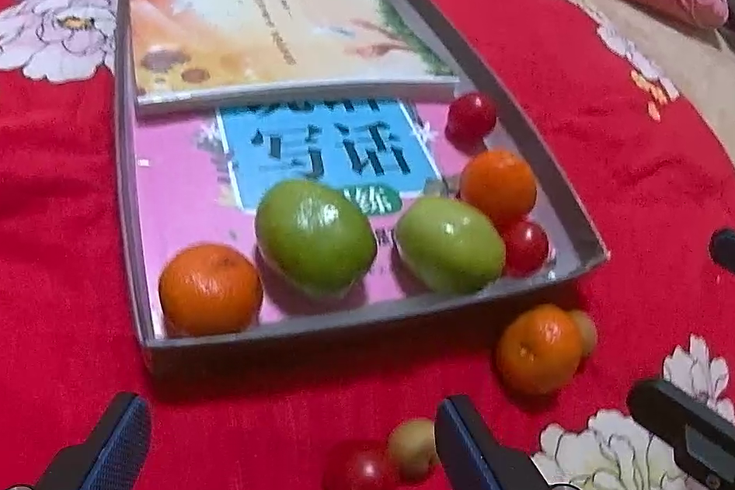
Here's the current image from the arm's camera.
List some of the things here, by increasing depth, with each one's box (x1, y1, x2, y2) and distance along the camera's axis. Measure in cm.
- orange tangerine: [158, 243, 263, 336]; 16.6 cm
- green fruit: [255, 179, 377, 297]; 18.1 cm
- orange tangerine: [495, 304, 584, 395]; 18.7 cm
- green fruit: [394, 196, 505, 294]; 19.2 cm
- red tomato: [503, 219, 550, 276]; 21.0 cm
- orange tangerine: [459, 149, 538, 231]; 21.8 cm
- red tomato: [445, 92, 497, 145]; 25.8 cm

